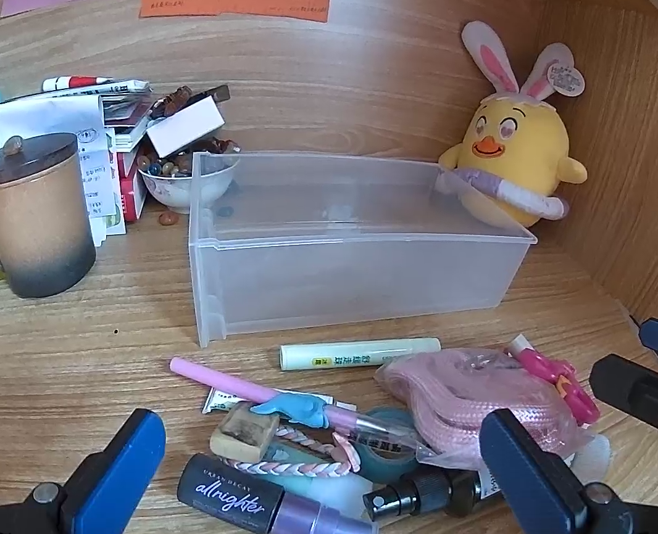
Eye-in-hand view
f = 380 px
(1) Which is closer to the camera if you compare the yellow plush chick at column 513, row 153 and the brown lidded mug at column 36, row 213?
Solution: the brown lidded mug
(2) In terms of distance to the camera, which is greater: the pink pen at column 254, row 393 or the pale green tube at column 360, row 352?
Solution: the pale green tube
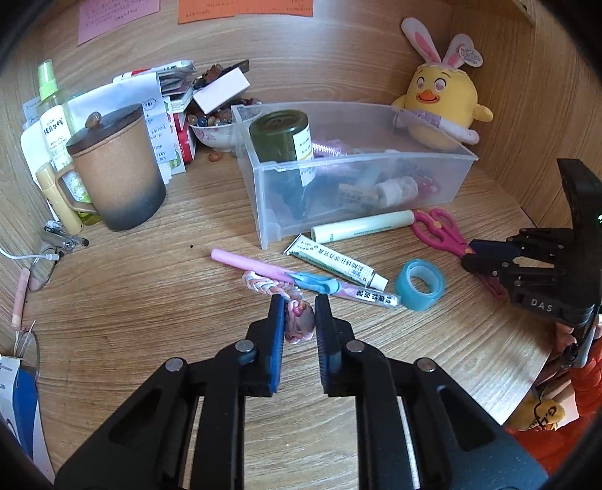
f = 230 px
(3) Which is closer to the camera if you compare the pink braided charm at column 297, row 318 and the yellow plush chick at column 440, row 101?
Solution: the pink braided charm
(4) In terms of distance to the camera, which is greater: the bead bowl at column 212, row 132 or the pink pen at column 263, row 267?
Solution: the bead bowl
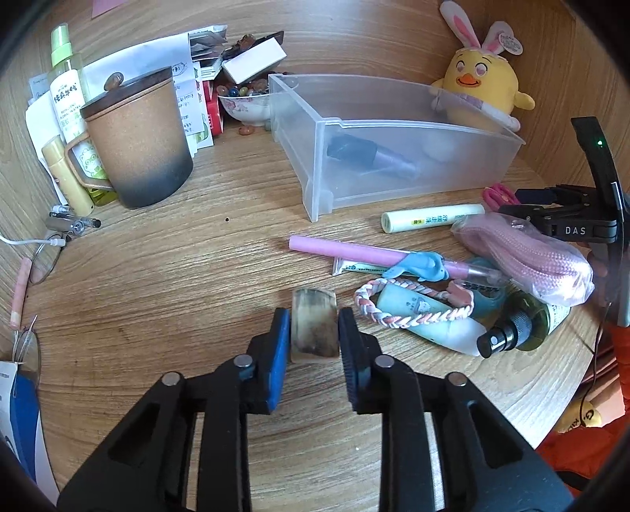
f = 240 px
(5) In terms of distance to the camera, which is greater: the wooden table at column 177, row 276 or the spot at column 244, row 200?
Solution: the spot at column 244, row 200
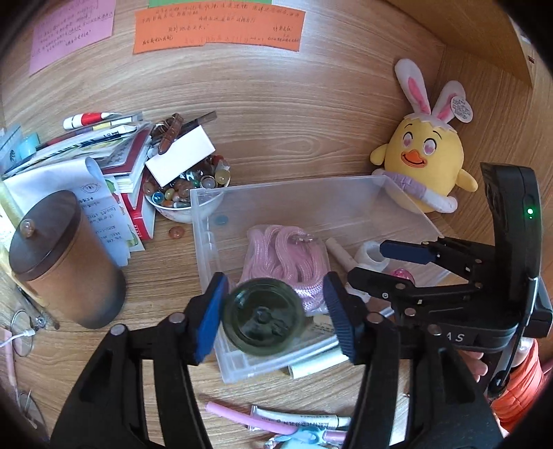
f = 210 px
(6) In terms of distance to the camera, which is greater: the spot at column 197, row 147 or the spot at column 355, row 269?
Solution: the spot at column 197, row 147
